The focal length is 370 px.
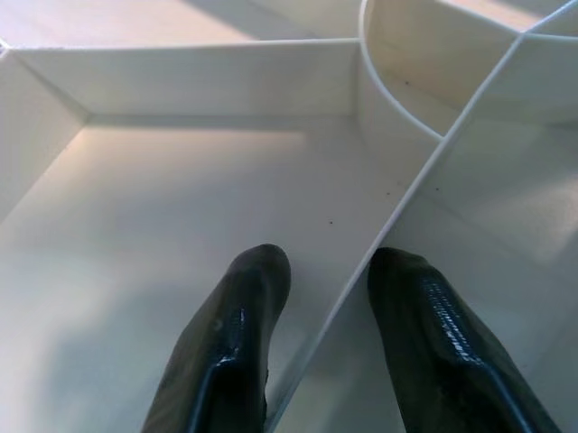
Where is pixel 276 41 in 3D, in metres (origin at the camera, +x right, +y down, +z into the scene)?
(-0.005, -0.047, 0.097)

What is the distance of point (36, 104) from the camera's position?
0.447ft

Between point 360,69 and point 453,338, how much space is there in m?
0.071

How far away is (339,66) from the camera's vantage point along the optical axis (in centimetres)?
10.1

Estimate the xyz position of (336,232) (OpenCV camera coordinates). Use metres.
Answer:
(0.012, 0.004, 0.107)

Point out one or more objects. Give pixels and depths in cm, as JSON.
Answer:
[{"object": "thin rib", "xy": [405, 198], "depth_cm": 8.9}]

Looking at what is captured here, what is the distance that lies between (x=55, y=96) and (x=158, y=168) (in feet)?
0.163

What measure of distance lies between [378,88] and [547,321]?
76mm

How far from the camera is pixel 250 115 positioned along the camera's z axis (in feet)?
0.438

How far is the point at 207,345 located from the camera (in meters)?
0.062

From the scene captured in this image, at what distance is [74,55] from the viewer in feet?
0.399

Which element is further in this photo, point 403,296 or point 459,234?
point 459,234

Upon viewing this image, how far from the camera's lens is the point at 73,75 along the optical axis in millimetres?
131

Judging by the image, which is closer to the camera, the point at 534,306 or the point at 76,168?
the point at 534,306

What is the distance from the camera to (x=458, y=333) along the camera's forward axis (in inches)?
2.46

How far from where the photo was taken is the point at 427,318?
66mm

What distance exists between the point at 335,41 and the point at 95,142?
0.358ft

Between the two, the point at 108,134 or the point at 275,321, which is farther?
the point at 108,134
